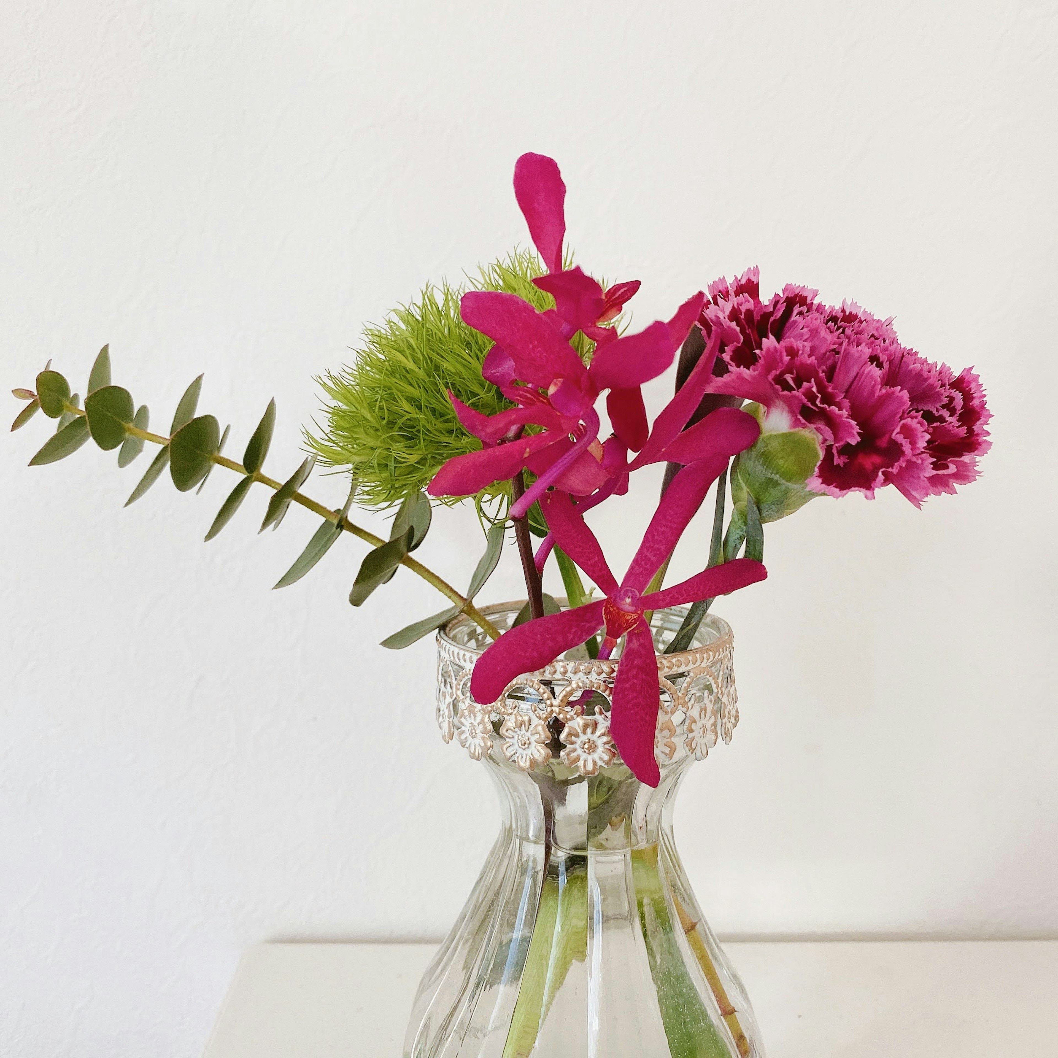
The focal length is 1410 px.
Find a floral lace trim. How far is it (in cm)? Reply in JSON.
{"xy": [588, 708], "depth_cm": 27.4}
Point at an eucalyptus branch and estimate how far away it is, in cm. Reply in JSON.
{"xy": [206, 452], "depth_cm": 29.7}
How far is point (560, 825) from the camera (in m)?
0.294
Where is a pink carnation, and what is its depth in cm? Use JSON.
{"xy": [850, 390], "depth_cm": 25.1}
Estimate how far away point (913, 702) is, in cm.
40.7
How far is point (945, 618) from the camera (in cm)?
40.4
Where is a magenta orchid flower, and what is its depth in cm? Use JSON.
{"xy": [617, 610], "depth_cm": 26.2}
